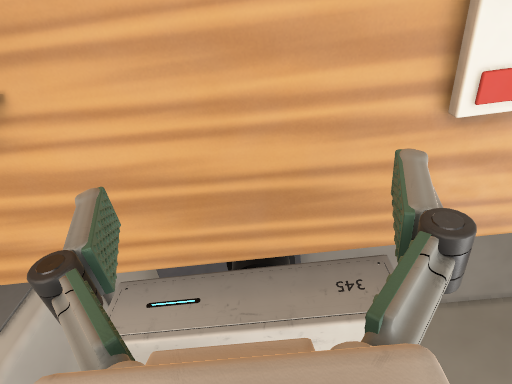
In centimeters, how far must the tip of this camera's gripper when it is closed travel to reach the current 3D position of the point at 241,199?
11.4

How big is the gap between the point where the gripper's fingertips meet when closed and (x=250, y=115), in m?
0.09

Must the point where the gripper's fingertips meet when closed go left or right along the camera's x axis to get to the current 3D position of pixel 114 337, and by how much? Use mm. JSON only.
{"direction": "left", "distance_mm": 33}

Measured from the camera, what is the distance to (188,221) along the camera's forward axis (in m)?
0.28

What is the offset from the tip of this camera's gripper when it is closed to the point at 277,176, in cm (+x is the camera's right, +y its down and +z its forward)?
(2.1, -1.1, 10.2)

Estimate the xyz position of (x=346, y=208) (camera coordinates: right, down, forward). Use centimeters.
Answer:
(7.9, 1.4, 27.8)

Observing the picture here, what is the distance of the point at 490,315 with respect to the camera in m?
1.44

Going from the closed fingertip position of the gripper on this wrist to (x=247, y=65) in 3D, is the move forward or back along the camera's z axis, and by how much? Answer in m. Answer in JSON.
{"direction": "forward", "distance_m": 0.056}

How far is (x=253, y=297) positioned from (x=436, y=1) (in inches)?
13.45

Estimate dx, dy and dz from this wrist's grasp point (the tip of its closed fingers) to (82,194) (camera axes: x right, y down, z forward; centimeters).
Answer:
(-7.8, 0.3, -0.9)

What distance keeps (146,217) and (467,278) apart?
5.264 feet

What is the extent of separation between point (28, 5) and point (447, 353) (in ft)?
5.47

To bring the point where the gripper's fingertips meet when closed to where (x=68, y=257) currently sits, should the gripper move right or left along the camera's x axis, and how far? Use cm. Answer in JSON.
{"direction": "left", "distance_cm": 6.2}

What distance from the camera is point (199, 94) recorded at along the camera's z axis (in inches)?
8.83

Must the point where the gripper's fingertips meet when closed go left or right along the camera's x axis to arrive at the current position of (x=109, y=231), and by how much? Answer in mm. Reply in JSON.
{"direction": "left", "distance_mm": 63}

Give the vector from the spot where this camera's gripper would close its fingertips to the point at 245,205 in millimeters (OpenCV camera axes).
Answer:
(-6, 13, 117)

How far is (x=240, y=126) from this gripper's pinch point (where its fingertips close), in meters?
0.09

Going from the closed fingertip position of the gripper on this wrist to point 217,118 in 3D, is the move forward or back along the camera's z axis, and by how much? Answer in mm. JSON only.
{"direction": "forward", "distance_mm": 75}

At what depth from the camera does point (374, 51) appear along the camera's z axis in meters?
0.21

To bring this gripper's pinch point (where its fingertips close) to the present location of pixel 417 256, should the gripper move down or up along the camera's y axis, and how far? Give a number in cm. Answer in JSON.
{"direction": "down", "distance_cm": 2.0}
